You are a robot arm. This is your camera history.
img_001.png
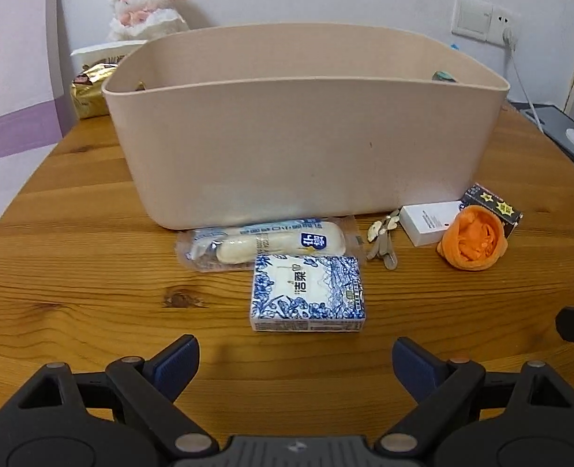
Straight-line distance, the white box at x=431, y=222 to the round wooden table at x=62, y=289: 11.0 inches.
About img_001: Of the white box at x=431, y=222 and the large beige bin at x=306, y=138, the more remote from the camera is the white box.
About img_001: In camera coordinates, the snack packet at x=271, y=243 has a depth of 8.7 inches.
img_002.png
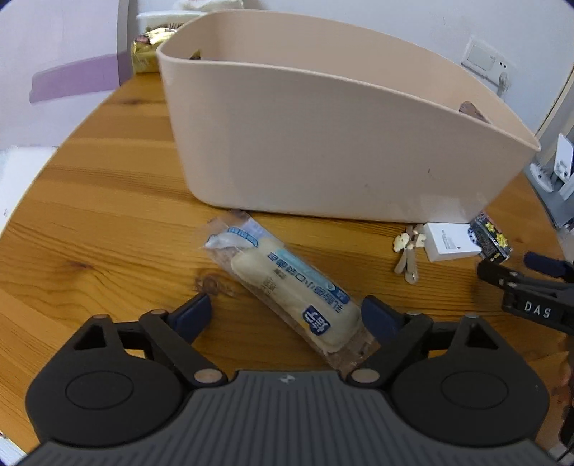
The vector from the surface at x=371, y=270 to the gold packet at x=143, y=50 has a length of 17.3 inches.
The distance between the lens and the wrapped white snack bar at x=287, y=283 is 5.9 inches.
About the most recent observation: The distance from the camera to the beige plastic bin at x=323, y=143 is 5.3 inches.
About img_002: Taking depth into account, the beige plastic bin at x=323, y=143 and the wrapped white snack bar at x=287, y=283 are 3.1 inches apart.
